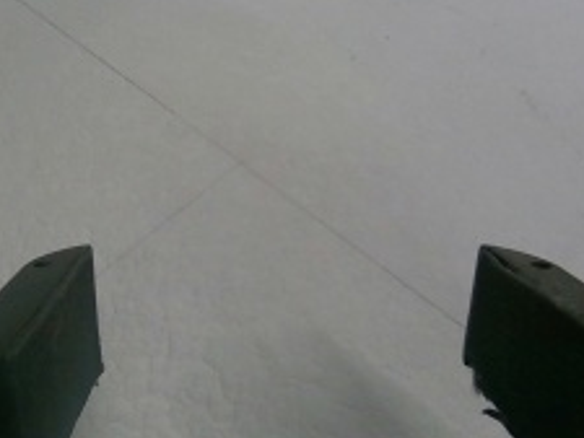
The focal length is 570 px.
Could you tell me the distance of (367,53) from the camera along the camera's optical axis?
19.8 centimetres

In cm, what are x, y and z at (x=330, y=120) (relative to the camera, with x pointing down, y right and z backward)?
(-3.0, 1.1, -17.7)

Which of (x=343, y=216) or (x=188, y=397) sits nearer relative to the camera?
(x=188, y=397)

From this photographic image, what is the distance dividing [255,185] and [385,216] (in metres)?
0.037

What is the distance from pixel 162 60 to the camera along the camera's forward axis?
7.26 inches

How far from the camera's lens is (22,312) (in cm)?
7.0

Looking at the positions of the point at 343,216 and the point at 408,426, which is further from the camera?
the point at 343,216

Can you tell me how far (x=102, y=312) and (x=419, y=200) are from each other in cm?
9.1

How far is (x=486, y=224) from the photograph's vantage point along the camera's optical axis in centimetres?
16.1

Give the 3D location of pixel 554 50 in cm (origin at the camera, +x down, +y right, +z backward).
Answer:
(-5.9, 9.1, -21.0)

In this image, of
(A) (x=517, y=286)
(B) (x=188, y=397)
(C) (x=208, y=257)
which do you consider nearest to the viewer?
(A) (x=517, y=286)

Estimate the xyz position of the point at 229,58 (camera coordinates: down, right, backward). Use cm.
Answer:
(-5.3, -2.1, -18.9)

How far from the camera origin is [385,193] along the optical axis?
6.42 inches

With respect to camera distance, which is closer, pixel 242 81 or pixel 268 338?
pixel 268 338

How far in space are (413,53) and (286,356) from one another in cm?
12.0

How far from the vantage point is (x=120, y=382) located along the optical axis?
0.122 meters

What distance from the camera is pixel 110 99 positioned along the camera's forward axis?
0.563ft

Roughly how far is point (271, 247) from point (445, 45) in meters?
0.106

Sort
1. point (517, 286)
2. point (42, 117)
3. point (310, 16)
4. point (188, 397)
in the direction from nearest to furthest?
point (517, 286) < point (188, 397) < point (42, 117) < point (310, 16)

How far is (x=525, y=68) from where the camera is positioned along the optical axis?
0.202 m

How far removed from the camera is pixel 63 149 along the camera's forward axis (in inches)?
6.23

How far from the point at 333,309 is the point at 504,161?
75 mm

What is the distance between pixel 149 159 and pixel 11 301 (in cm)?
9.2
